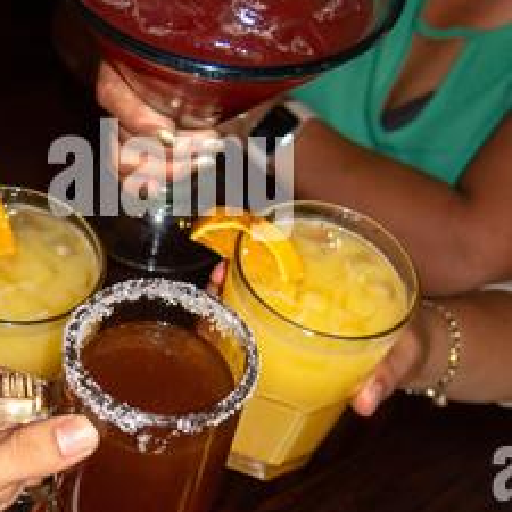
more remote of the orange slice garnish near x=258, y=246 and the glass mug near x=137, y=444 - The orange slice garnish.
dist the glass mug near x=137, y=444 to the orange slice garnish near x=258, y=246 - 13.9 cm.
